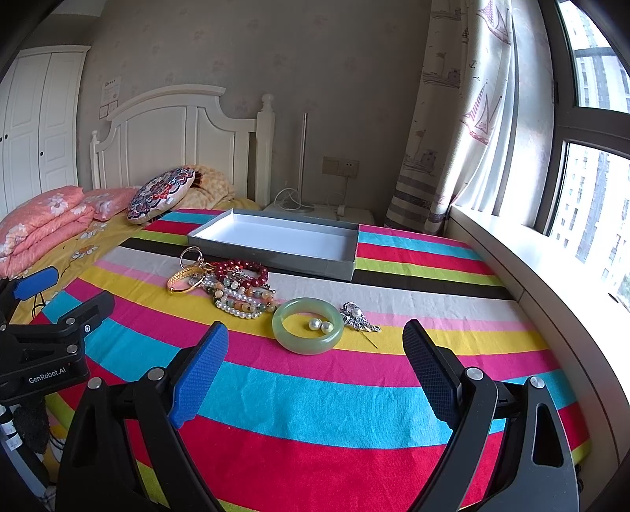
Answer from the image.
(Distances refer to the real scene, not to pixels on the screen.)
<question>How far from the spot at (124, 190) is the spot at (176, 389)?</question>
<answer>165.8cm.</answer>
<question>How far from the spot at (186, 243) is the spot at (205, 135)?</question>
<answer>97.4cm.</answer>
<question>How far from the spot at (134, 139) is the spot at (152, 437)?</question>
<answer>176.5cm.</answer>
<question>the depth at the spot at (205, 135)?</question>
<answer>108.4cm.</answer>
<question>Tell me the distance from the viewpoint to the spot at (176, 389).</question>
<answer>6.1cm.</answer>
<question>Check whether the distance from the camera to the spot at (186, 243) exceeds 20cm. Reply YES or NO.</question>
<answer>YES.</answer>
